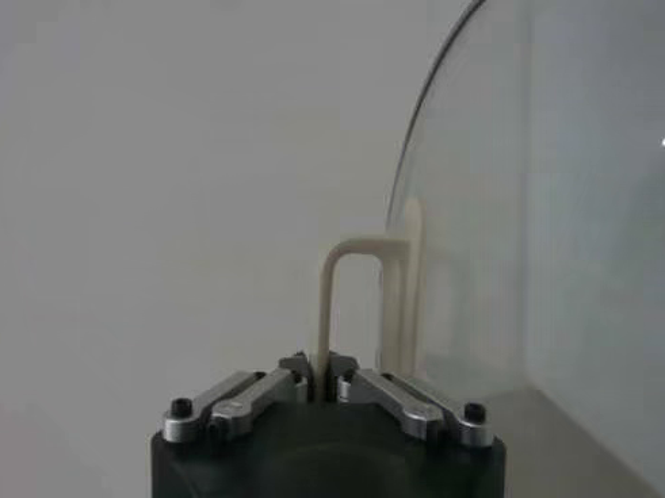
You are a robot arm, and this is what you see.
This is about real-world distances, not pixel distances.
Question: Please determine how far apart point (56, 206) and point (4, 146) are. A rough figure will do. Answer in a sentence.
Answer: Taking depth into account, point (56, 206) and point (4, 146) are 102 mm apart.

Question: Quick one: depth of point (56, 206)? A rough figure will do. Answer in a sentence.
Answer: Relative to the camera, point (56, 206) sits at a depth of 518 mm.

Question: Checking: how far is point (16, 225) from my camera right now? A rough figure will do. Answer in a sentence.
Answer: In this image, the depth of point (16, 225) is roughly 522 mm.

Question: How far is point (18, 232) from me, looking through this camera? A rough figure will do. Tell me briefly.
Answer: Point (18, 232) has a depth from the camera of 520 mm.

Question: Point (77, 33): less than 270 mm from camera?
Answer: No.

Question: Could you estimate how far point (4, 146) is from the camera? A rough figure will do. Tell me briefly.
Answer: Point (4, 146) lies at roughly 521 mm from the camera.

